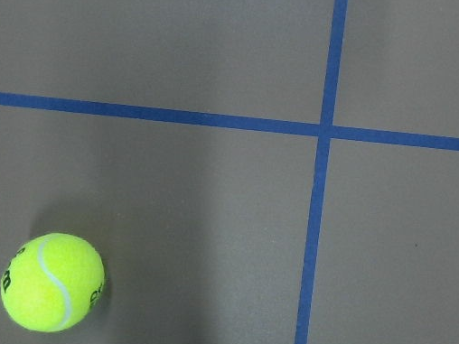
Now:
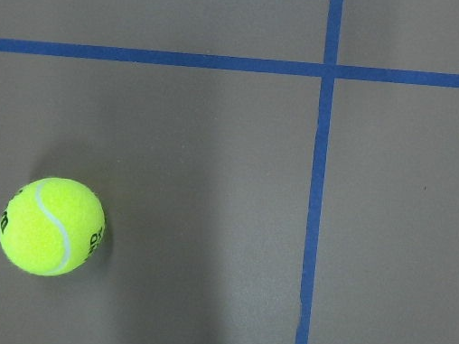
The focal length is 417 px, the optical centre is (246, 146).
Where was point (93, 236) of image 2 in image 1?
[93, 293]
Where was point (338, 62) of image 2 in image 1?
[334, 123]
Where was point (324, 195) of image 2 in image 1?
[319, 250]
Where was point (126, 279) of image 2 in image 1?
[124, 329]
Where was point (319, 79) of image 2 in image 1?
[315, 138]
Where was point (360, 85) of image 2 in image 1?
[355, 145]
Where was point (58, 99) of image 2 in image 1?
[60, 153]
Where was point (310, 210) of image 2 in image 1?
[305, 265]
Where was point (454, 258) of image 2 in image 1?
[443, 313]
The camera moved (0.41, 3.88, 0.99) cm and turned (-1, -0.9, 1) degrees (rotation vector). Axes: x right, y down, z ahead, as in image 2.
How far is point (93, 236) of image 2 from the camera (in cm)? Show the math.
Match in image 1: (93, 293)
Lens distortion: small
Without the rotation = (93, 293) rotated by (1, 0.9, -1) degrees = (104, 287)
Shift in y = 287 − 236 = 51 px
Pixels from centre = 287 − 146 = 141 px
Depth = (focal length × move down − pixels from centre × move ahead) ÷ shift = (417 × 3.88 − 141 × 0.99) ÷ 51 = (1617.96 − 139.59) ÷ 51 = 1478.37 ÷ 51 = 29.0 cm
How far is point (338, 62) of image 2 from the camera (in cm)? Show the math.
Match in image 1: (334, 123)
Lens distortion: small
Without the rotation = (334, 123) rotated by (1, 0.9, -1) degrees = (340, 114)
Shift in y = 114 − 62 = 52 px
Pixels from centre = 114 − 146 = -32 px
Depth = (focal length × move down − pixels from centre × move ahead) ÷ shift = (417 × 3.88 − (-32) × 0.99) ÷ 52 = (1617.96 − (-31.68)) ÷ 52 = 1649.64 ÷ 52 = 31.7 cm
